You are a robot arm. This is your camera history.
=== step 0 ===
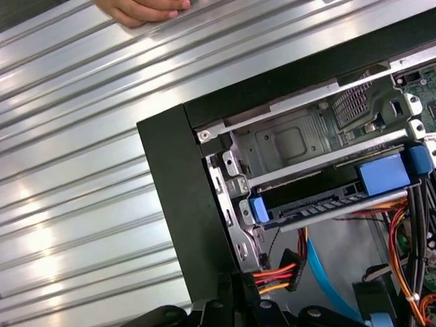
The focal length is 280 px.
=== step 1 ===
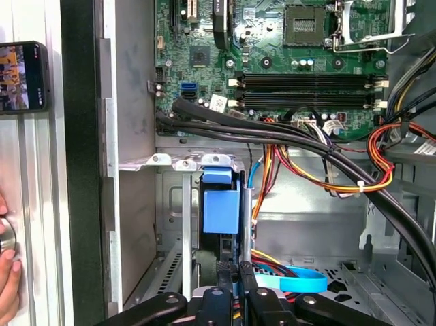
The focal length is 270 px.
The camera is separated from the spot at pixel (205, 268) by 171 mm.
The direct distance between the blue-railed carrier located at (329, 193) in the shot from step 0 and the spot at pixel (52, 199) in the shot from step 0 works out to 369 mm.
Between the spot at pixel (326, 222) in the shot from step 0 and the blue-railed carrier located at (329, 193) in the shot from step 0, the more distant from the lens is the spot at pixel (326, 222) in the shot from step 0.
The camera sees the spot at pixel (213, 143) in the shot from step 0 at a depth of 180 mm.
